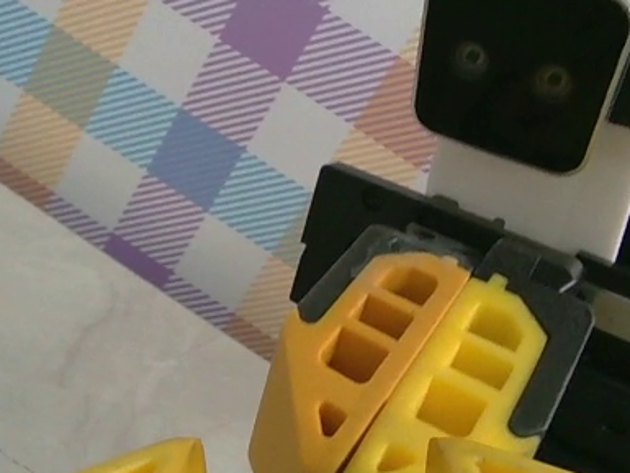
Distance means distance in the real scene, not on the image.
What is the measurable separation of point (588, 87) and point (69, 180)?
732 millimetres

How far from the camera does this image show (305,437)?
0.102 metres

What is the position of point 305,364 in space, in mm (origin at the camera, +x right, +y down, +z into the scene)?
(-2, 22, 113)

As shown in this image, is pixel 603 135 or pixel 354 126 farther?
pixel 354 126

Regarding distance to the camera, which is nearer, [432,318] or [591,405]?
[432,318]

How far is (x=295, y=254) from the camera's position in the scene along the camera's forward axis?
74.8 cm

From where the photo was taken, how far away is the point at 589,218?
0.156 meters

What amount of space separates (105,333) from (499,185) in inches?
19.16

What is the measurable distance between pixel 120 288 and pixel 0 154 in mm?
271

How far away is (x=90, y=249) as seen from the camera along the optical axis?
0.683m

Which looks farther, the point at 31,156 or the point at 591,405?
the point at 31,156

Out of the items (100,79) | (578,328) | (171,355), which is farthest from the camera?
(100,79)

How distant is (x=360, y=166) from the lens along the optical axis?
27.98 inches

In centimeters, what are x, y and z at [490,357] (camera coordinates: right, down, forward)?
(3.2, 2.2, 11.9)

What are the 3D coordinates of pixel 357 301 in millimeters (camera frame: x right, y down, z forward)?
(8, 13, 125)

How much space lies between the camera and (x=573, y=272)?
0.462ft

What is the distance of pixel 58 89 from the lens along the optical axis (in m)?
0.745

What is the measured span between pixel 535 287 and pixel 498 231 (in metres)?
0.022

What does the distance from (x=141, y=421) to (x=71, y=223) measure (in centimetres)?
35.7

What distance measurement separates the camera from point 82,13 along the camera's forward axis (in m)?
0.718

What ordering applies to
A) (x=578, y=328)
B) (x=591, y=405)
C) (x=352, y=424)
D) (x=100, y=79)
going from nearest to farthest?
(x=352, y=424) < (x=578, y=328) < (x=591, y=405) < (x=100, y=79)

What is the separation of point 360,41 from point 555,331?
598 mm

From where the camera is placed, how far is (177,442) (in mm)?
87
